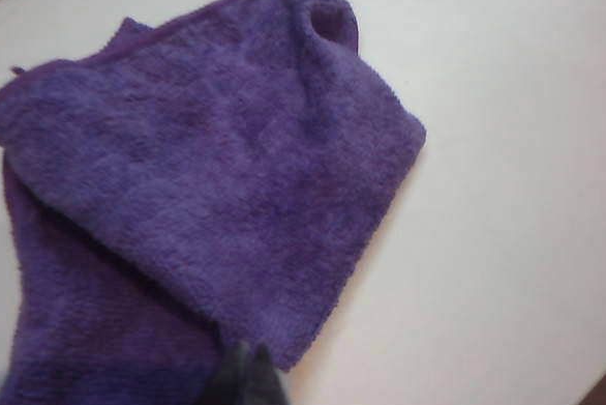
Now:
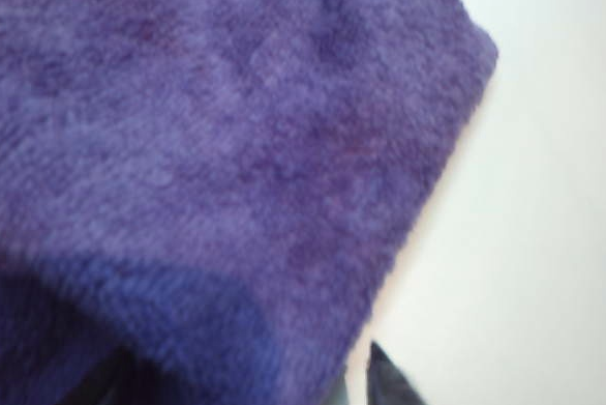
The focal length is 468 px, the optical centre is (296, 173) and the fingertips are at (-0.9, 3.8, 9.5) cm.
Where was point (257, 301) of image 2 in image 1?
[263, 289]
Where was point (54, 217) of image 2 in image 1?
[148, 230]
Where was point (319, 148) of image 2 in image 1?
[303, 194]
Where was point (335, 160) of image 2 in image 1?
[314, 201]
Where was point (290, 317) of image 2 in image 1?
[284, 300]
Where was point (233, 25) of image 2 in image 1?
[246, 114]
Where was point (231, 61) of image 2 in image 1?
[245, 138]
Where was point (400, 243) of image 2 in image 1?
[357, 255]
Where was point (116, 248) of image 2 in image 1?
[182, 249]
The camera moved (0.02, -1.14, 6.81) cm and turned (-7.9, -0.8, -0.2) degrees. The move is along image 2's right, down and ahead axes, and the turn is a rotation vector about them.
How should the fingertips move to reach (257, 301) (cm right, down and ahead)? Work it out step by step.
Match in image 1: (263, 289)
Lens distortion: small
Corrected for the turn = (263, 289) rotated by (7.9, 0.8, 0.2) degrees = (270, 222)
Disparity in y = 222 - 301 = -79 px
Pixels from centre = 222 - 173 = 49 px
Depth = (focal length * move down - pixels from centre * move ahead) / disparity = (468 * (-1.14) - 49 * 6.81) / (-79) = (-533.52 - 333.69) / (-79) = -867.21 / (-79) = 11.0 cm
Right of the camera = (x - centre x) * depth / focal length = (257 - 296) * 11.0 / 468 = -0.9 cm
Down from the camera = (y - centre y) * depth / focal length = (301 - 173) * 11.0 / 468 = 3.0 cm
Offset = (right, down, depth) - fingertips = (-0.9, 3.0, 11.0) - (-0.9, 3.8, 9.5) = (0.0, -0.8, 1.5) cm
Between the fingers? no
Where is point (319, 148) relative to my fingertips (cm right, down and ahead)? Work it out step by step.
Match in image 1: (303, 194)
Lens distortion: small
Corrected for the turn = (303, 194) rotated by (7.9, 0.8, 0.2) degrees = (310, 129)
Disparity in y = 129 - 148 = -19 px
Pixels from centre = 129 - 173 = -44 px
Depth = (focal length * move down - pixels from centre * move ahead) / disparity = (468 * (-1.14) - (-44) * 6.81) / (-19) = (-533.52 - (-299.64)) / (-19) = -233.88 / (-19) = 12.3 cm
Right of the camera = (x - centre x) * depth / focal length = (319 - 296) * 12.3 / 468 = 0.6 cm
Down from the camera = (y - centre y) * depth / focal length = (148 - 173) * 12.3 / 468 = -0.7 cm
Offset = (right, down, depth) - fingertips = (0.6, -0.7, 12.3) - (-0.9, 3.8, 9.5) = (1.5, -4.5, 2.8) cm
Between the fingers? no
